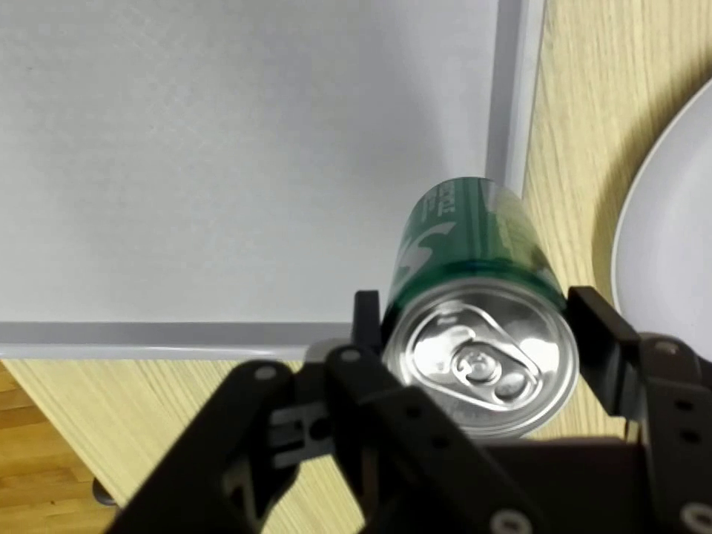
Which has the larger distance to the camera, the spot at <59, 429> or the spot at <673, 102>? the spot at <59, 429>
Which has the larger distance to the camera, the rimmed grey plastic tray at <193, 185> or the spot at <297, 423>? the rimmed grey plastic tray at <193, 185>
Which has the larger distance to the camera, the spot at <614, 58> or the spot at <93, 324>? the spot at <93, 324>
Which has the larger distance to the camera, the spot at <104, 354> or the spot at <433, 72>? the spot at <104, 354>
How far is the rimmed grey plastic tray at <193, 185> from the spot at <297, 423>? approximately 23.6 cm
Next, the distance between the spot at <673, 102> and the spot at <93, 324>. approximately 38.2 cm
